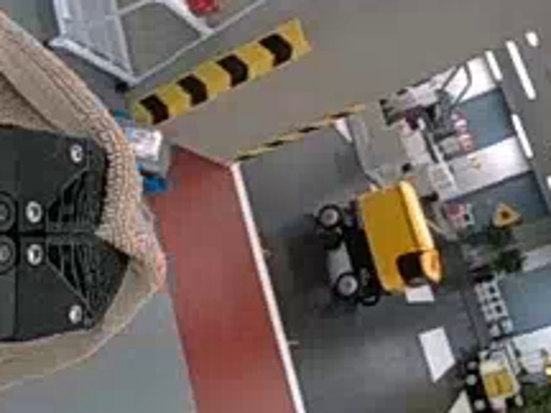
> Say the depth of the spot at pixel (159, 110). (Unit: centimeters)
Around 232.1 centimeters.
